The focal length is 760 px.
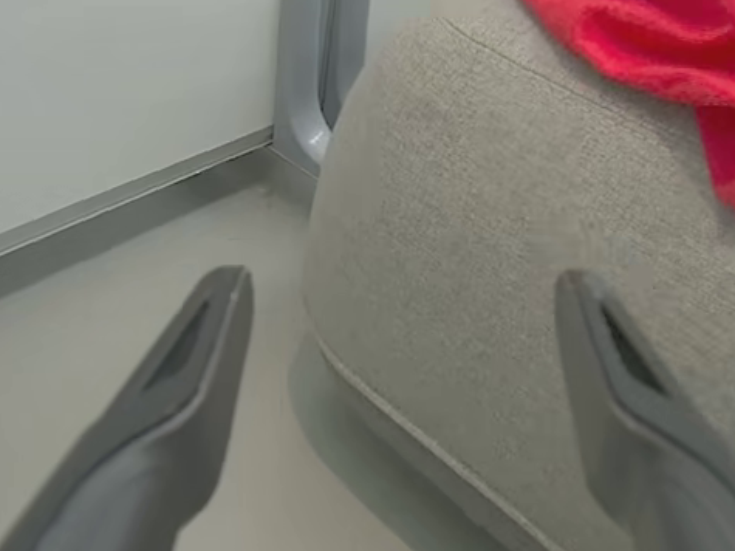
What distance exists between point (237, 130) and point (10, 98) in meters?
0.22

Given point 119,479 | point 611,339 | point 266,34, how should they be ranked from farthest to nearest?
1. point 266,34
2. point 611,339
3. point 119,479

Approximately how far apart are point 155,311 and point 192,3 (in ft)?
0.80

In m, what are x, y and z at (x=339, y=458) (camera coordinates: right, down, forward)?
(-0.019, 0.130, 0.539)

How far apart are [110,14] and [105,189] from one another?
145 millimetres

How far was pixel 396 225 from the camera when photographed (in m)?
0.37

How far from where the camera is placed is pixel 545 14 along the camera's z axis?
330 mm

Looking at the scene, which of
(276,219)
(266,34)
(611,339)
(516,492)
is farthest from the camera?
(276,219)

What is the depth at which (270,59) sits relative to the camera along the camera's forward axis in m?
0.66

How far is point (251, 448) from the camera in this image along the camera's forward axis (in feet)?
1.75

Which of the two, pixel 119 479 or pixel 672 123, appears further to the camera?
pixel 672 123

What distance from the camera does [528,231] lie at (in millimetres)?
324

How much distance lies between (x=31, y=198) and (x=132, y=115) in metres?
0.10

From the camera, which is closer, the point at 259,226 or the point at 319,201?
the point at 319,201

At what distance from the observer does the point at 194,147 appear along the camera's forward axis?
652 millimetres

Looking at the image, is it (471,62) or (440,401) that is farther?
(440,401)

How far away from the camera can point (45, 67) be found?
50.2 centimetres

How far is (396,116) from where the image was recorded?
0.37 meters

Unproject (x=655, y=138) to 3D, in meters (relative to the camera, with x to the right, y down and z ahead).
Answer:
(0.116, -0.055, 0.298)

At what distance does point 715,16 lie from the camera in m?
0.28

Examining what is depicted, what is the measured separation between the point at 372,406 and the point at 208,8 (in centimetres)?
33.6

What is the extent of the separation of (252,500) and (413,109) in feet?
0.95

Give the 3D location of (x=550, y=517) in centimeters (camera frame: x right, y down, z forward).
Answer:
(9.2, 12.1, 37.8)
